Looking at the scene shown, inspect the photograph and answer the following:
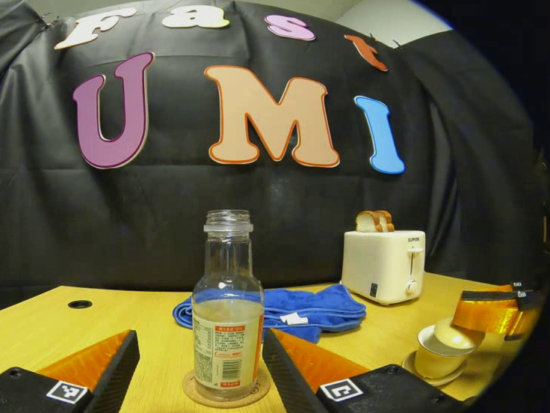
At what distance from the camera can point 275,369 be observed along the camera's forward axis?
4.25 inches

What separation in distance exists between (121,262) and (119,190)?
0.658 ft

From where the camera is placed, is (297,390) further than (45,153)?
No

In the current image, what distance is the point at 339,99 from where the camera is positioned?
65.3 centimetres

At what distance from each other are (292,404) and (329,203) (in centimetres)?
55.9

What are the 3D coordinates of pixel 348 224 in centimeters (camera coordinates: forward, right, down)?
(62.1, 19.9, 4.9)

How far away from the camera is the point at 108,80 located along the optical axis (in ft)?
1.566

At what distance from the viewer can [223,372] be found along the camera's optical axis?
13.9 centimetres

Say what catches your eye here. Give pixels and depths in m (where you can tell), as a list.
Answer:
- pale wooden table (140, 316): 0.321 m
- black cloth wall (21, 203): 0.371 m
- round cork coaster (261, 390): 0.158 m
- lid (453, 333)
- teacup (436, 357)
- uncapped clear water bottle (228, 308)

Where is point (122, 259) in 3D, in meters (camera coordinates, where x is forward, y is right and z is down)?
(0.460, -0.348, 0.139)

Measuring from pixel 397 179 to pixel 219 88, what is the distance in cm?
56.6

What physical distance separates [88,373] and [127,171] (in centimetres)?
53.6

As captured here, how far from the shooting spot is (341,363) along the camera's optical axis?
0.094 m

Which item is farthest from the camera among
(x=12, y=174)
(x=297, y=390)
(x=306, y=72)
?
(x=306, y=72)

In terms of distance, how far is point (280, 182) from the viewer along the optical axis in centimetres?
57.7

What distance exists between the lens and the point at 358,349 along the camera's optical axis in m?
0.244

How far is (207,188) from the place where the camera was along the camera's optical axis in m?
0.523

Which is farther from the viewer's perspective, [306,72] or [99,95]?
[306,72]
